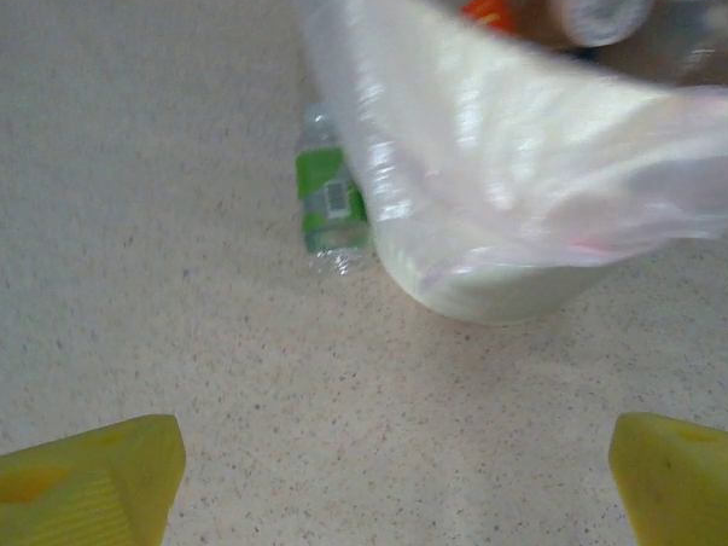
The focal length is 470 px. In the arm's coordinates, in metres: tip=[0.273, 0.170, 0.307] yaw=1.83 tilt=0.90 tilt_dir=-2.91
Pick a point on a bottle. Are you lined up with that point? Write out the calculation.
Bottle: pixel (568, 9)
Going straight down, the gripper lands at: (382, 471)
Error right in the image ≈ 0.068 m
Error up in the image ≈ 0.152 m
Image right, in the arm's axes = (cos(yaw), sin(yaw)) = (cos(1.83), sin(1.83)) = (-0.256, 0.967)
Image up, in the arm's axes = (-sin(yaw), cos(yaw)) = (-0.967, -0.256)
Move = error right × image right + error up × image up = 0.068 × (-0.256, 0.967) + 0.152 × (-0.967, -0.256) = (-0.164, 0.027) m
Target = tip + move = (0.273, 0.170) + (-0.164, 0.027) = (0.109, 0.197) m
Distance to move = √((-0.164)² + 0.027²) = 0.166 m
Lined up (within 0.02 m)? 0.166 ≥ 0.02, so no
